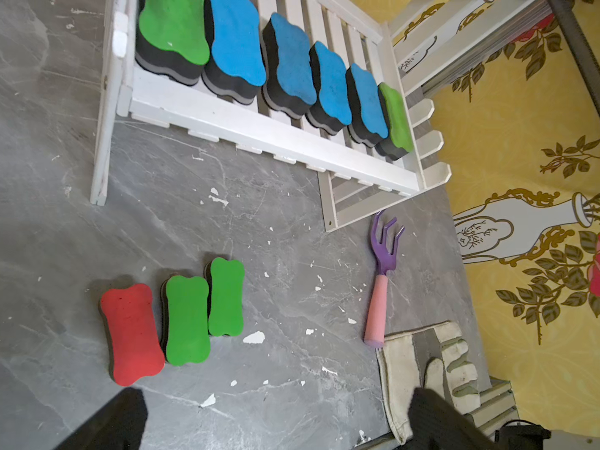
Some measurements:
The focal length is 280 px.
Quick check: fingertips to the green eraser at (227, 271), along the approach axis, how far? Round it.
Something like 0.18 metres.
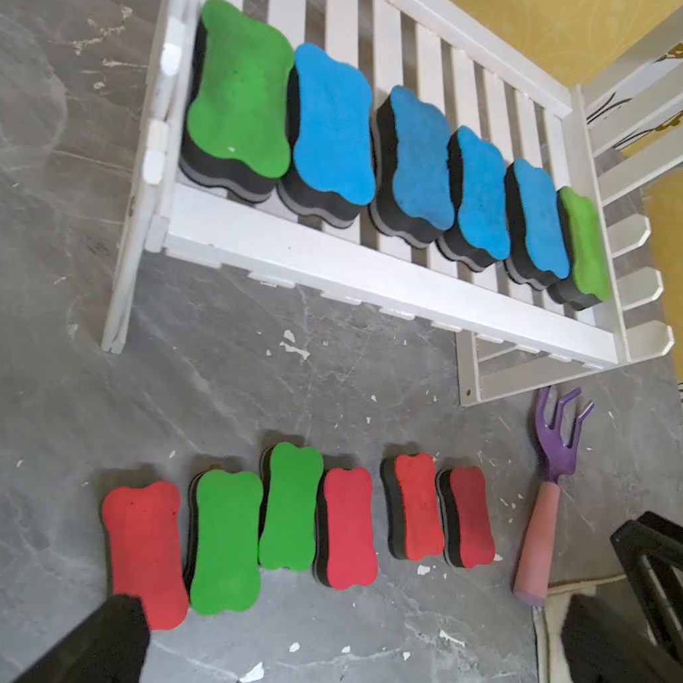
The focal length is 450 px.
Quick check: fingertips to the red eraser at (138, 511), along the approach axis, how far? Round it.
Something like 0.12 metres.
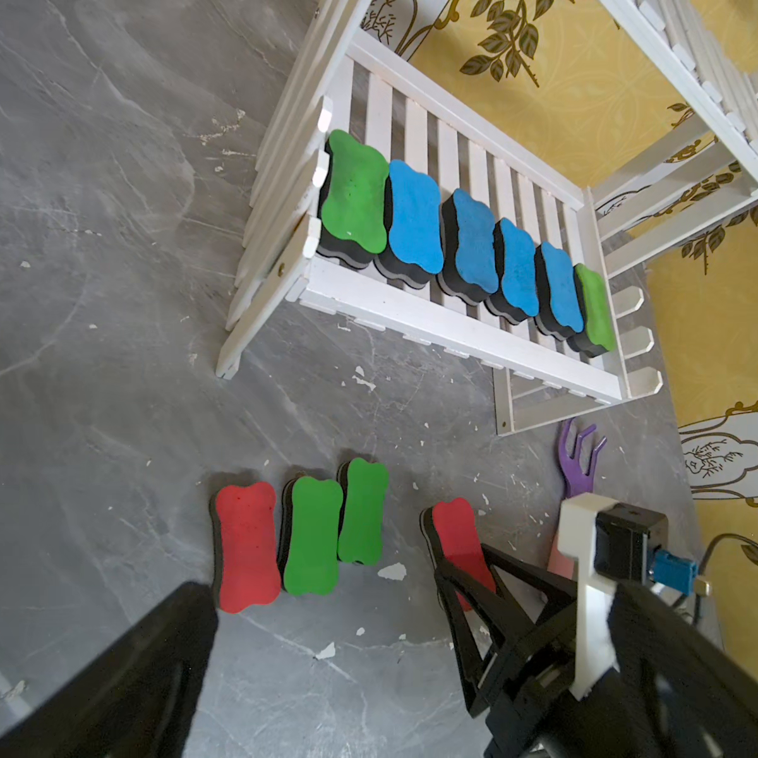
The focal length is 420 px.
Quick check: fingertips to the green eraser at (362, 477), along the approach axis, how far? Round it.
Something like 0.20 metres.
